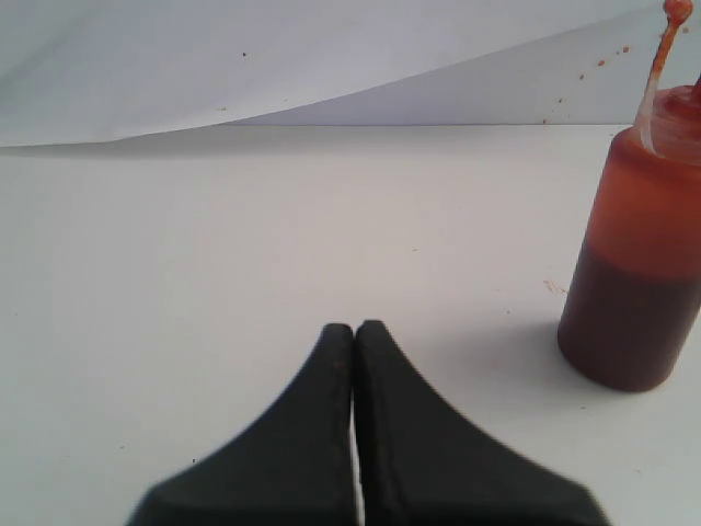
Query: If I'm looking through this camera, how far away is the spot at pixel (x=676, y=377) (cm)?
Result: 33.9
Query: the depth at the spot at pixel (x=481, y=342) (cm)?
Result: 36.5
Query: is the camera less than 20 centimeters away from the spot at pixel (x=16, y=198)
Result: No
